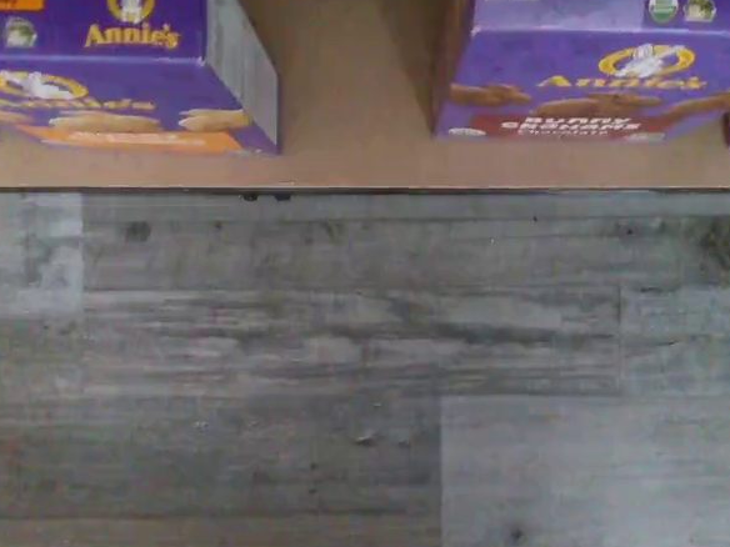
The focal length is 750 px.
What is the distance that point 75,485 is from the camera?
1.739ft

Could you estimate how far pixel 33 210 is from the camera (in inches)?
20.96

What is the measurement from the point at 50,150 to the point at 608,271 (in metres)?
0.371

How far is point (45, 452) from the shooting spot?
0.531m

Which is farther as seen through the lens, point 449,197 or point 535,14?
point 449,197

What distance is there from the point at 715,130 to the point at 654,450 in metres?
0.219

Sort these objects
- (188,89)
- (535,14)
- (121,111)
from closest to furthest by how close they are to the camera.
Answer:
1. (535,14)
2. (188,89)
3. (121,111)

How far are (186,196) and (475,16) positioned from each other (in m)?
0.320

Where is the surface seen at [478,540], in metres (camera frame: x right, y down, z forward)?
(0.079, 0.185, 0.523)

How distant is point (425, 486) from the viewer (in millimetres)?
524

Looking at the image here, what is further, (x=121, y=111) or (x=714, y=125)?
(x=714, y=125)

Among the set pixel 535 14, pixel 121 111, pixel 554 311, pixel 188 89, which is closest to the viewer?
pixel 535 14

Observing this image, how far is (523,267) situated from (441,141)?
12.0cm

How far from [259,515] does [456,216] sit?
250 mm

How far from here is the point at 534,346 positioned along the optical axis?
52.4cm

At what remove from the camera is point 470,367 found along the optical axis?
0.525m

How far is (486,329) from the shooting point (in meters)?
0.525

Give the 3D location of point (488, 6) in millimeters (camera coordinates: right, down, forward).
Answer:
(42, -90, 255)

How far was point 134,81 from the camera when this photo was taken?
0.283m

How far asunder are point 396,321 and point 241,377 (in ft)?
0.378

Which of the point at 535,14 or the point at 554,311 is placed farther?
the point at 554,311

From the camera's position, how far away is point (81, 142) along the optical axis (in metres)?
0.420

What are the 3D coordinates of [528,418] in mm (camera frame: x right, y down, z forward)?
(114, 101, 523)
